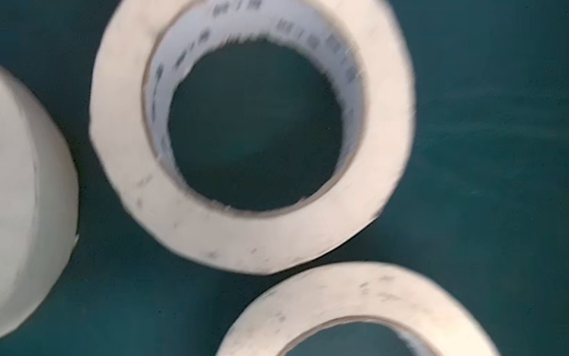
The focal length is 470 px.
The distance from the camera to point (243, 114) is twenty centimetres.
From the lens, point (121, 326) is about nineteen centimetres away.
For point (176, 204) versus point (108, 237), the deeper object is point (108, 237).
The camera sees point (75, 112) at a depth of twenty centimetres.
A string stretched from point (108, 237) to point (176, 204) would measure five centimetres.
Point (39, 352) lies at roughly nineteen centimetres from the camera.
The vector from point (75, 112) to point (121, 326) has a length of nine centimetres.
